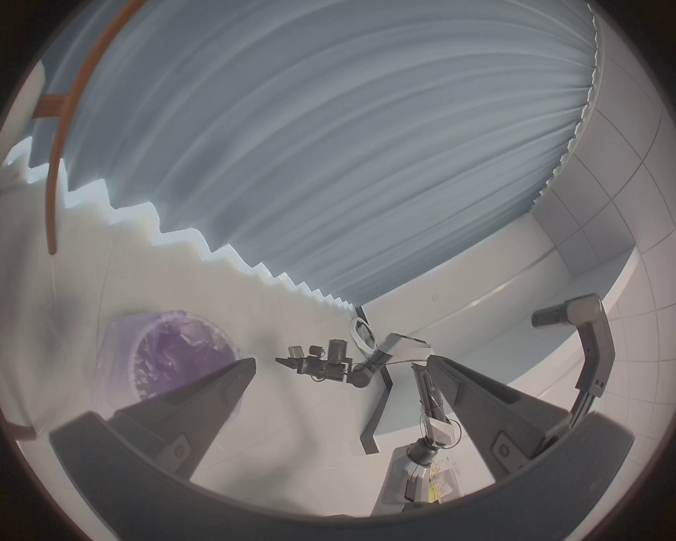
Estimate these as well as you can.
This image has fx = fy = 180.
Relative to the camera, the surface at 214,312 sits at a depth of 0.58m.
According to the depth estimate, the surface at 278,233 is 0.75m from the camera.
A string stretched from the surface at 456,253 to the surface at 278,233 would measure 1.99m.
